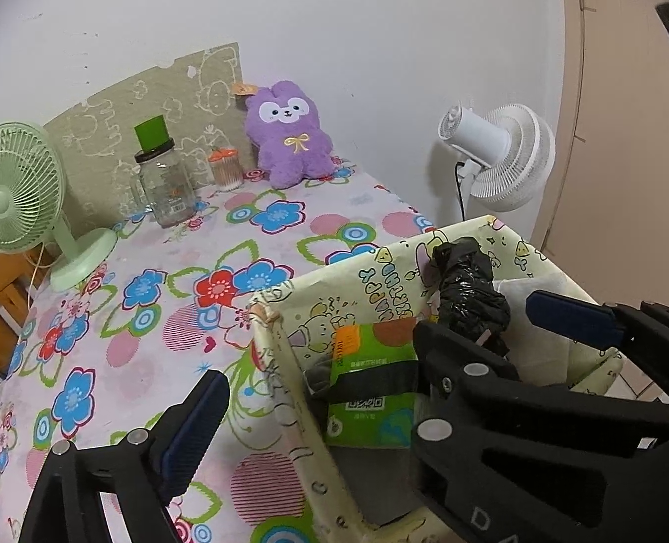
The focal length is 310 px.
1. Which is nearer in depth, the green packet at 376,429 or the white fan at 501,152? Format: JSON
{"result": "green packet"}
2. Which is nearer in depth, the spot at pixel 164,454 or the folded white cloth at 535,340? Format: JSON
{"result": "spot at pixel 164,454"}
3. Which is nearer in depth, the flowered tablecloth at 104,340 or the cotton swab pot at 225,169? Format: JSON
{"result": "flowered tablecloth"}
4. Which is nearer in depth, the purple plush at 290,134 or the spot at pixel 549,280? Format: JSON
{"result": "spot at pixel 549,280"}
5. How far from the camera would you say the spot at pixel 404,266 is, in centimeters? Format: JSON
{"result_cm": 20.4}
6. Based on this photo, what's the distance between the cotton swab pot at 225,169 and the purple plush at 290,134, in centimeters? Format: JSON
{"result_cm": 13.5}
